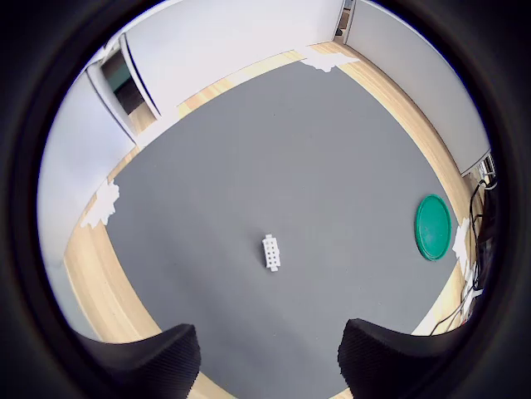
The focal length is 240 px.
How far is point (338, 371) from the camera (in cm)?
17.4
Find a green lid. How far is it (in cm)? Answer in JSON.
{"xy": [434, 222], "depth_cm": 21.6}
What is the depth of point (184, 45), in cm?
16.1
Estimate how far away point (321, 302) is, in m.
0.198
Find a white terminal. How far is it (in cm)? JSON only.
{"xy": [271, 251], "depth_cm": 19.0}
